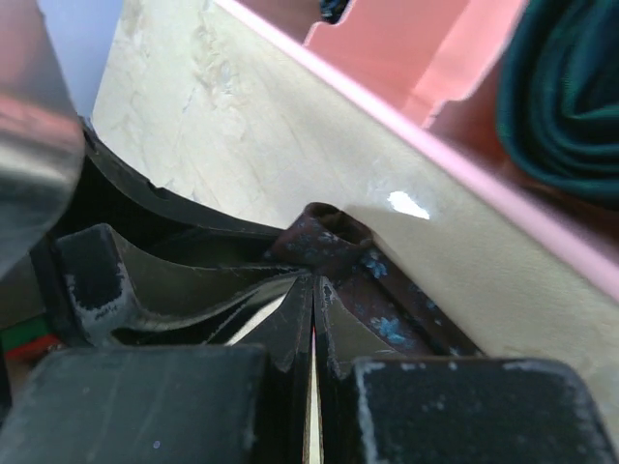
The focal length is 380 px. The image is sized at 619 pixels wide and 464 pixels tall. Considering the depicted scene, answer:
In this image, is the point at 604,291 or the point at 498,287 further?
the point at 498,287

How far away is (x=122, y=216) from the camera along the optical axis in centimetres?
10.8

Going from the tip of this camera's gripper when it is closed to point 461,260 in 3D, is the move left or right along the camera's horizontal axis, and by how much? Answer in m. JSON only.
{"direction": "right", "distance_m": 0.069}

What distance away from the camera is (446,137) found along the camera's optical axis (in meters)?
0.11

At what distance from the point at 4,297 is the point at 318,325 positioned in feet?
0.21

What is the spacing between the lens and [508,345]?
0.540ft

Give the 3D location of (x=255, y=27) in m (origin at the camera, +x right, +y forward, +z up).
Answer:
(-0.023, 0.144, 0.080)

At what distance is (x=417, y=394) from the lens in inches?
1.23

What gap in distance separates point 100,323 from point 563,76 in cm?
11.8

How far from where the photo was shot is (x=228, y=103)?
0.29 metres

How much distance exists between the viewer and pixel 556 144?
94 millimetres

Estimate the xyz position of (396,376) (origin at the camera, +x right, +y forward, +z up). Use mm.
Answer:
(7, 32, -12)

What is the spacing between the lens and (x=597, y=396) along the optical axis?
0.473ft

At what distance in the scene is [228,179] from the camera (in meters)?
0.29

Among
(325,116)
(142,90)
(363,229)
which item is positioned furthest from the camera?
(142,90)

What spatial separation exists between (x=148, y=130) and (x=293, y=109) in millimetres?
206

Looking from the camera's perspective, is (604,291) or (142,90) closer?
(604,291)

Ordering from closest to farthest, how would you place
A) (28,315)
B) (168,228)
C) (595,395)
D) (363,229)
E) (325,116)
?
(28,315) < (168,228) < (595,395) < (363,229) < (325,116)

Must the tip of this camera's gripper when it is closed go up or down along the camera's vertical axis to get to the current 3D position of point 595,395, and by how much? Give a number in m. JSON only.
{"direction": "down", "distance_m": 0.043}

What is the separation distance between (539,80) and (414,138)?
0.113 ft

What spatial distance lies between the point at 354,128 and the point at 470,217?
8.4 centimetres

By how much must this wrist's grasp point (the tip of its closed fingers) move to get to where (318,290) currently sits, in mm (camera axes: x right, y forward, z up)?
(2, -23, 0)

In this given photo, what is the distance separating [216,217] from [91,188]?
52 millimetres

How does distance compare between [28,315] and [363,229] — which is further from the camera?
[363,229]

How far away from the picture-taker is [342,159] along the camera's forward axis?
0.22 metres

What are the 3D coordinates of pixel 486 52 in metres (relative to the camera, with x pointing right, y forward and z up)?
(0.075, 0.167, 0.082)

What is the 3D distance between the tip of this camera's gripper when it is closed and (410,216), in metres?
0.07
